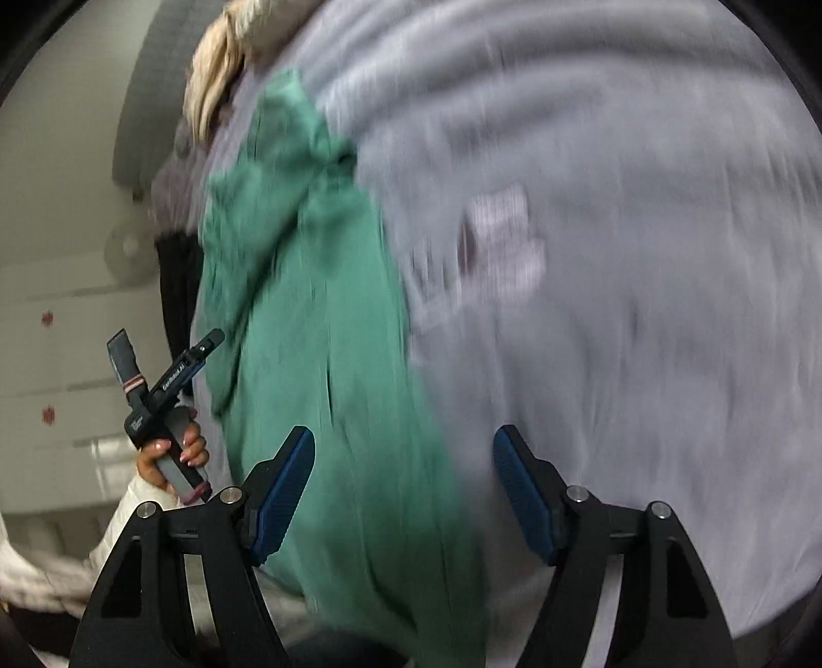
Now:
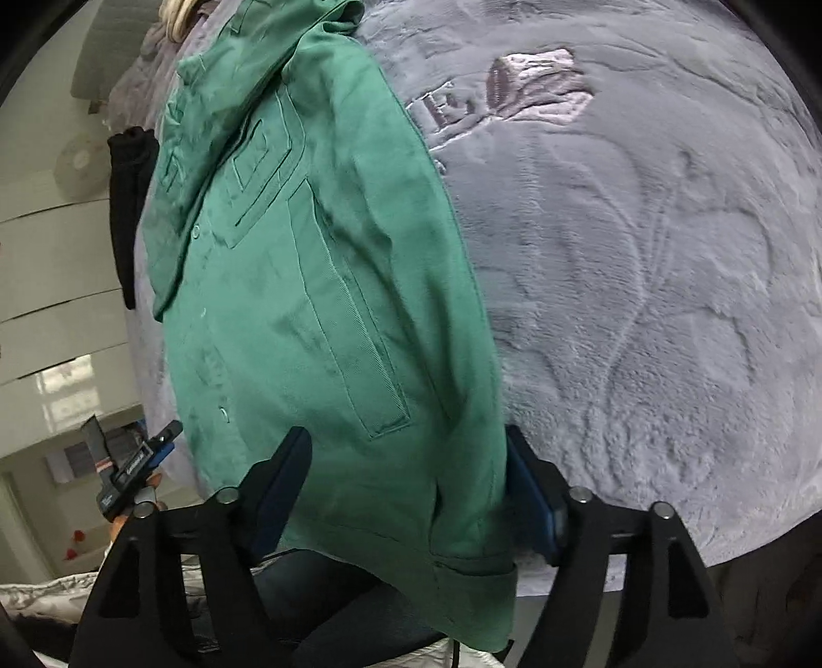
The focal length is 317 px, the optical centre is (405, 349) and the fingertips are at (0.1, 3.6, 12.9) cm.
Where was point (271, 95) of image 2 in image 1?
[290, 239]
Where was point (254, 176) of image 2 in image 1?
[286, 311]
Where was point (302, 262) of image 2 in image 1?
[330, 394]
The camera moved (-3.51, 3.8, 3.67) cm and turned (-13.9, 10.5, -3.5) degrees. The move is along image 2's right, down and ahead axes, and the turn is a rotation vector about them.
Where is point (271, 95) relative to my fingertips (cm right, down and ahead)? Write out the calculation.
Same point in image 1: (290, 239)
Lens distortion: too large to triangulate
Estimated depth ≈ 17.3 cm
Right of the camera ≈ -10.6 cm
Down from the camera ≈ -20.2 cm
Offset = (right, down, depth) - fingertips = (-10.6, -20.2, 17.3) - (0.1, 3.6, 12.9) = (-10.7, -23.8, 4.4) cm
Is that point where the fingertips would close? no
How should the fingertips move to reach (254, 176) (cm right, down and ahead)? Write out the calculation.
Same point in image 1: (286, 311)
Lens distortion: too large to triangulate
Estimated depth ≈ 19.8 cm
Right of the camera ≈ -11.7 cm
Down from the camera ≈ -13.4 cm
Offset = (right, down, depth) - fingertips = (-11.7, -13.4, 19.8) - (0.1, 3.6, 12.9) = (-11.8, -17.0, 6.9) cm
Is that point where the fingertips would close? no
